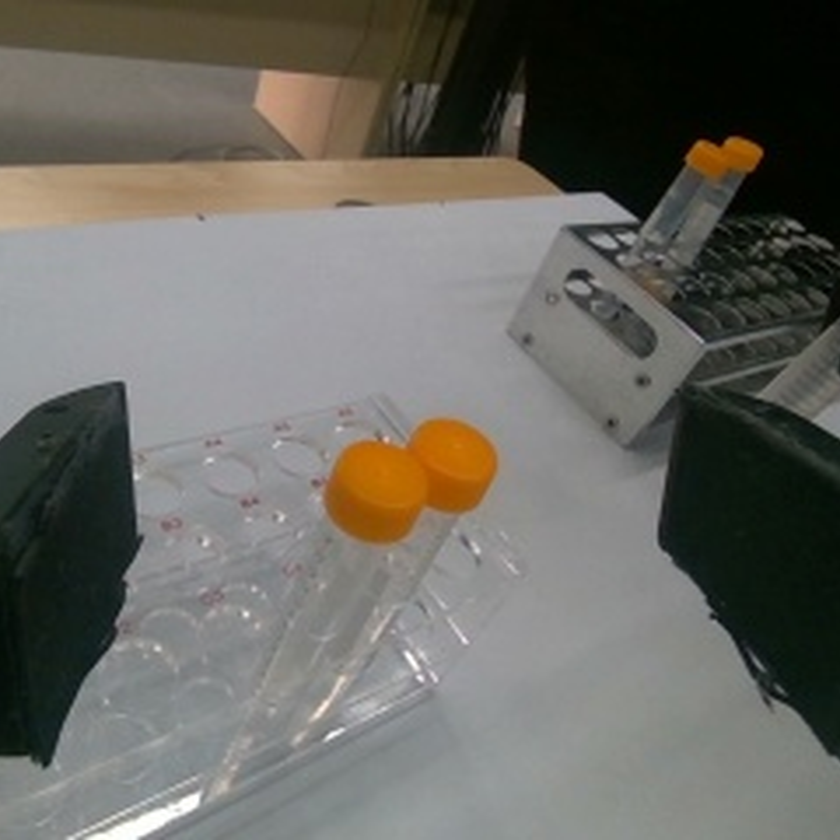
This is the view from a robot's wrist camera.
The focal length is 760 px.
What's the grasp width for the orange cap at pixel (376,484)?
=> 0.8 in
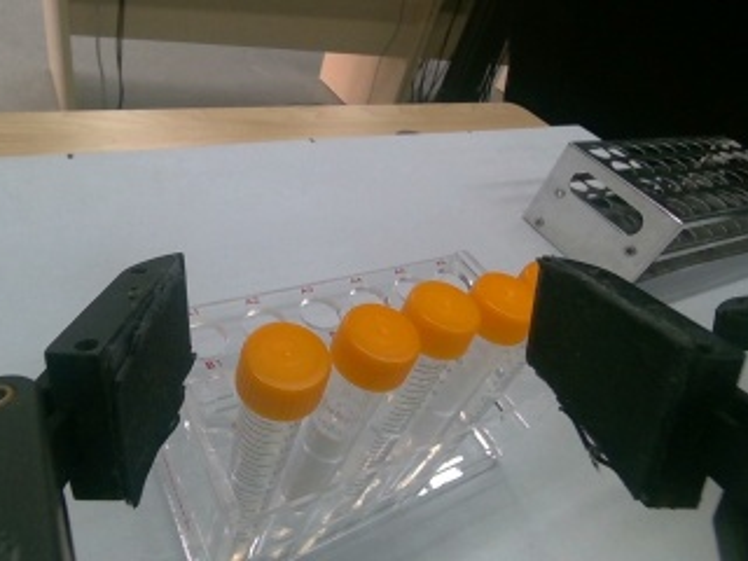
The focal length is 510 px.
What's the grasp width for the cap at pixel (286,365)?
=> 0.8 in
